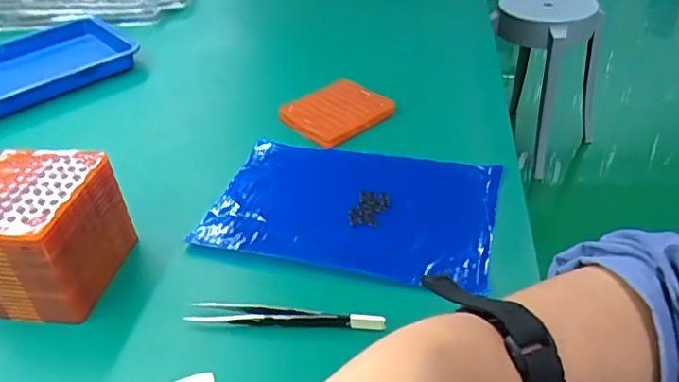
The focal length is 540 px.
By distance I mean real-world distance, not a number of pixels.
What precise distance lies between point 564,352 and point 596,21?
1428 mm

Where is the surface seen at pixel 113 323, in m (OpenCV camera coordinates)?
(-0.153, 0.090, 0.366)

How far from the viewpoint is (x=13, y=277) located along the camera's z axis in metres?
0.341

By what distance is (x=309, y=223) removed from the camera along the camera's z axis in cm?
42.2

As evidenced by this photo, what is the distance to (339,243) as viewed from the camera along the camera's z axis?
1.319 feet

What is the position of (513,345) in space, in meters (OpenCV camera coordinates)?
(0.074, 0.066, 0.230)

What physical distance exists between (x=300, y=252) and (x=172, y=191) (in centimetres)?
17.9

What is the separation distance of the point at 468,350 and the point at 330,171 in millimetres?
273

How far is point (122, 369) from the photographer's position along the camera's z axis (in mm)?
334

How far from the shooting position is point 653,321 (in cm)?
26.3

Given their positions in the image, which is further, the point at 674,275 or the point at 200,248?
the point at 200,248

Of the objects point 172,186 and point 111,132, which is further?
point 111,132

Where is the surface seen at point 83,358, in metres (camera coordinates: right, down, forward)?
(-0.162, 0.106, 0.342)

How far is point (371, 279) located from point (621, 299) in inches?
6.09

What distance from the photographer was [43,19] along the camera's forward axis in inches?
31.29

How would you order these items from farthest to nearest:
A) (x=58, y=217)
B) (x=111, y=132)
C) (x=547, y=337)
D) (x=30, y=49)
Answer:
(x=30, y=49) → (x=111, y=132) → (x=58, y=217) → (x=547, y=337)

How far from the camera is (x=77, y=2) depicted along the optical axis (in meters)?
0.800

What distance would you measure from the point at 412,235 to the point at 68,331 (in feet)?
0.808

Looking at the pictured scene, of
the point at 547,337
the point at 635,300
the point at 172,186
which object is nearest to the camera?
the point at 547,337

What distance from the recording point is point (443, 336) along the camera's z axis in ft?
0.709

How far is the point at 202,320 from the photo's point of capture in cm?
35.3

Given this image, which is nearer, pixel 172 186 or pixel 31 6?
pixel 172 186

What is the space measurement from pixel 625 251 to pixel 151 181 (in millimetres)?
408
